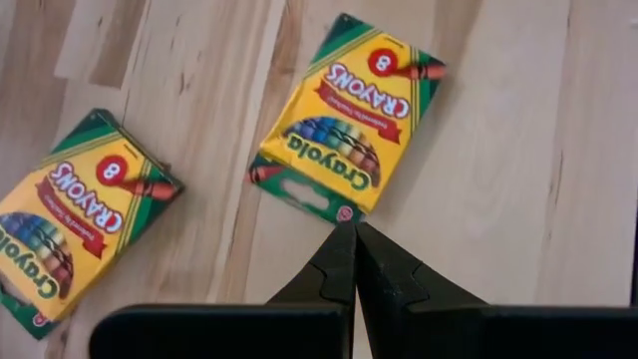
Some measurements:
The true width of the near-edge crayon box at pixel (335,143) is 7.1 cm.
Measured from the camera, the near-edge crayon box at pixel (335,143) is 18.2 cm away.
